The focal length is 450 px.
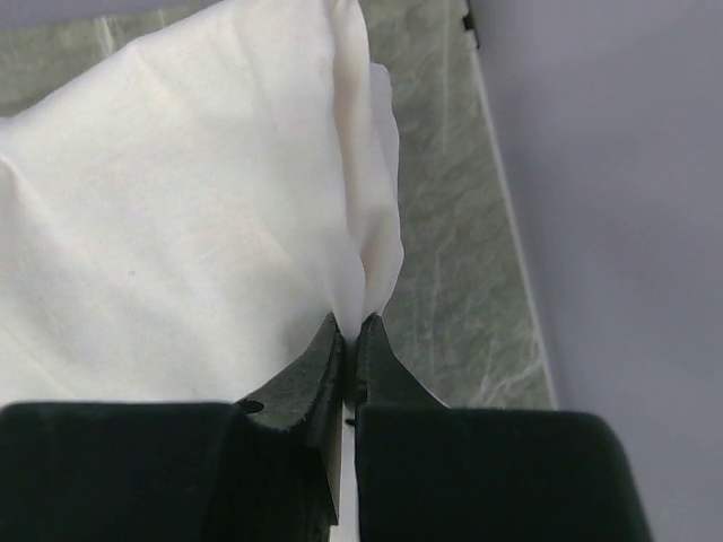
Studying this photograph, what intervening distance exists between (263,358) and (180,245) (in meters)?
0.052

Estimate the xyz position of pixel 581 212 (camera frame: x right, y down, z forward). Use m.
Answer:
(0.109, -0.029, 0.230)

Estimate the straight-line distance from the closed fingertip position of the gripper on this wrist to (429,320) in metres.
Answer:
0.091

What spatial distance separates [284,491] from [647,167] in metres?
0.199

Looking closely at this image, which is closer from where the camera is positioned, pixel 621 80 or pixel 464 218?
pixel 621 80

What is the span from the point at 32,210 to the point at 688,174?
0.810 ft

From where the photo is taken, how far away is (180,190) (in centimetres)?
16.0

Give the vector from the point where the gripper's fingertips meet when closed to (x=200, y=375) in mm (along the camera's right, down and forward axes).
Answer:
(-61, 23, 24)

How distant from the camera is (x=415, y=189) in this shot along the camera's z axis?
8.82 inches

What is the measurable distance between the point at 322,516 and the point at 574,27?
22.2cm

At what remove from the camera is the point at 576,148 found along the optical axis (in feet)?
0.721

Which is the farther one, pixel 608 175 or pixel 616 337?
pixel 616 337

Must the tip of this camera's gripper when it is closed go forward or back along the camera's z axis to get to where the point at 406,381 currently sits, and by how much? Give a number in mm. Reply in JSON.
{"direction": "back", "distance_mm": 60}

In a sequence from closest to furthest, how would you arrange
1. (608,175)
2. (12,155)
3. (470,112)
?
(12,155), (608,175), (470,112)

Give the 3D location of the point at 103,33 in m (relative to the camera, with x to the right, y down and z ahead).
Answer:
(-0.106, -0.094, 0.174)

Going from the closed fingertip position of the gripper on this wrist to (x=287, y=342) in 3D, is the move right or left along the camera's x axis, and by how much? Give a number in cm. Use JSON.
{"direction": "left", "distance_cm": 2.6}

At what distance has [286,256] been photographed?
6.22 inches

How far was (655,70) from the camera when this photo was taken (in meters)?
0.173

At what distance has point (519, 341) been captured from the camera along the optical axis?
0.826 ft

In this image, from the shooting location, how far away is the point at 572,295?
25.3 cm

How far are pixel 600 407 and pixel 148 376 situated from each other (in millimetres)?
243

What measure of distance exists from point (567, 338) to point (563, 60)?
15.2 cm

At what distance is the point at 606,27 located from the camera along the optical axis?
0.186 meters

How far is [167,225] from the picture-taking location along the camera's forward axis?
0.533 feet

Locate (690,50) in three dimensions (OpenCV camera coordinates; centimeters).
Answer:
(11.6, -7.9, 15.9)

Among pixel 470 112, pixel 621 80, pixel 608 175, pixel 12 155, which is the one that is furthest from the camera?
pixel 470 112

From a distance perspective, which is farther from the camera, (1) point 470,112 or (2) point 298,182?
(1) point 470,112
